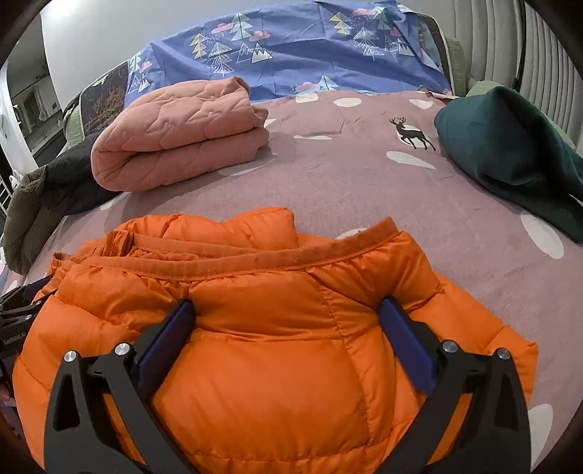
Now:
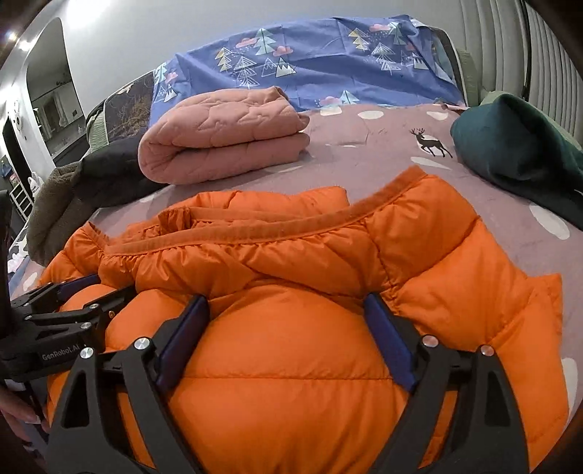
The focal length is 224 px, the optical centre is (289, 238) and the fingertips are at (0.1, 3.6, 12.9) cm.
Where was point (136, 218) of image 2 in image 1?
[95, 228]
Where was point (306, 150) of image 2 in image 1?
[268, 145]
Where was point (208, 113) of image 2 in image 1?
[158, 113]
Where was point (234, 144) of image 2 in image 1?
[186, 145]
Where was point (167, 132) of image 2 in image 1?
[115, 138]
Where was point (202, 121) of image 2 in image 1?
[151, 123]
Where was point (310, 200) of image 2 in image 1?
[247, 229]
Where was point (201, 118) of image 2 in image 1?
[150, 119]
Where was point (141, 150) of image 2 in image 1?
[93, 159]
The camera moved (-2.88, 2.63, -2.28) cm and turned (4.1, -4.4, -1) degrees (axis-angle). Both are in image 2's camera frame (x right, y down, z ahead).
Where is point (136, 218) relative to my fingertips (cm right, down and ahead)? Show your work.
Same point in image 1: (95, 228)
Lens distortion: noticeable, but triangulation still works here
Without the rotation = (95, 228) rotated by (-4.1, 4.4, 1) degrees = (124, 241)
Shift in y = 241 − 218 = 23 px
Pixels from centre = 241 − 238 = 3 px
Depth = (focal length × move down − pixels from centre × move ahead) / shift = (224 × 2.63 − 3 × (-2.28)) / 23 = (589.12 − (-6.84)) / 23 = 595.96 / 23 = 25.9 cm
Right of the camera ≈ -21.3 cm
Down from the camera ≈ -2.8 cm
Offset = (right, down, depth) − fingertips = (-21.3, -2.8, 25.9) − (0.1, 3.6, 12.9) = (-21.4, -6.4, 13.0) cm
Between the fingers? no
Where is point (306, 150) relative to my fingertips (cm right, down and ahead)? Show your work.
Same point in image 1: (268, 145)
Lens distortion: too large to triangulate
Depth ≈ 29.0 cm
Right of the camera ≈ 2.4 cm
Down from the camera ≈ -12.2 cm
Offset = (right, down, depth) − fingertips = (2.4, -12.2, 29.0) − (0.1, 3.6, 12.9) = (2.3, -15.8, 16.1) cm
Between the fingers? no
